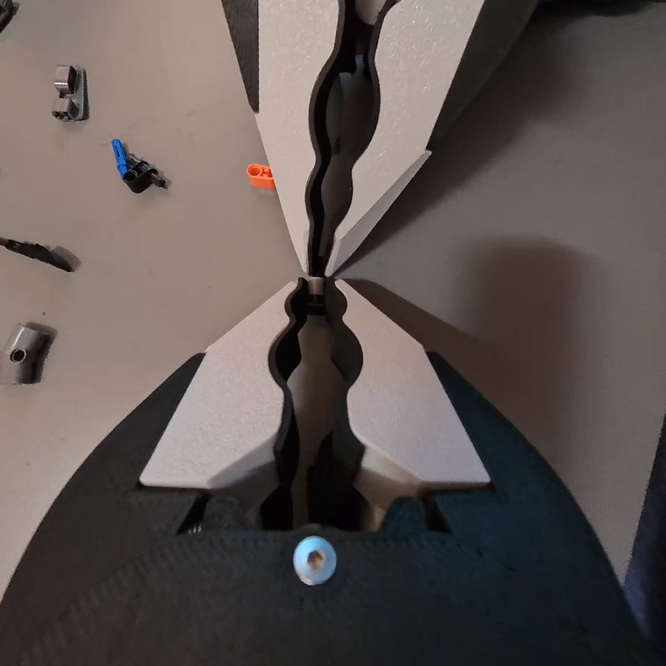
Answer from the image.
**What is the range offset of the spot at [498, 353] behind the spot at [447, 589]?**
0.106 m

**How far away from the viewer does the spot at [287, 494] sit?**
0.141 m

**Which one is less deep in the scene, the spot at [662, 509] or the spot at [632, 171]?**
The spot at [662, 509]

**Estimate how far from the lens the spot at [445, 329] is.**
0.156 m

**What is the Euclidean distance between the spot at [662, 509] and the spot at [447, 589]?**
0.145 m

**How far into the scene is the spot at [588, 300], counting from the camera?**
0.159 m

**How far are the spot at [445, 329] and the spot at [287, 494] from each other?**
0.096 m

